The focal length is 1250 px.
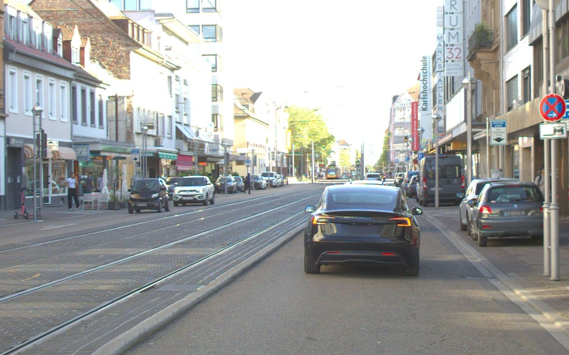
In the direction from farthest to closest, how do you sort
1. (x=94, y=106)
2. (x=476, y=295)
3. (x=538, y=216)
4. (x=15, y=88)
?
(x=94, y=106) > (x=15, y=88) > (x=538, y=216) > (x=476, y=295)

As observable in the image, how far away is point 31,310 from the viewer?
46.8 feet

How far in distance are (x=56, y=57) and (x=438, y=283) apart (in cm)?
4735

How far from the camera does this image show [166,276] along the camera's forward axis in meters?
19.1

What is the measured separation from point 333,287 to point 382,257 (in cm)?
99

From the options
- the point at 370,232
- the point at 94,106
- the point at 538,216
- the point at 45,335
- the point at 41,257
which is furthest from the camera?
the point at 94,106

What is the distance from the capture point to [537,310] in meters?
15.5

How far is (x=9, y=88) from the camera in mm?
56205

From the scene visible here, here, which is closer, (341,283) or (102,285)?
(102,285)

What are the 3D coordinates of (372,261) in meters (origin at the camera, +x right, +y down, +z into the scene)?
(1.31, 1.26, 18.73)

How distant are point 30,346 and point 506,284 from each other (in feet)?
32.4

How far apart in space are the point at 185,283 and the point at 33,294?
221 cm

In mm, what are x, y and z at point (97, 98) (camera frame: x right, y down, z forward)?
(-10983, -4647, 73386)

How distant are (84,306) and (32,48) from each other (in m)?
46.3

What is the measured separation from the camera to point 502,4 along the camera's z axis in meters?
64.3

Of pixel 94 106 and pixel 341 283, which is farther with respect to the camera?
pixel 94 106

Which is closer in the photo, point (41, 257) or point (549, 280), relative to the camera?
point (549, 280)

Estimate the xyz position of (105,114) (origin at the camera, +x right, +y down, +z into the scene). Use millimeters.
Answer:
(-10816, -3809, 75529)

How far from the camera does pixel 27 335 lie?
1206 centimetres

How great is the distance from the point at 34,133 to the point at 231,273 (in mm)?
42305

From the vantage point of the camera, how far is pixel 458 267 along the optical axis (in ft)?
74.4

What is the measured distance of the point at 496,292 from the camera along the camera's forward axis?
17.9 meters

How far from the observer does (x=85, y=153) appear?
68.1 meters
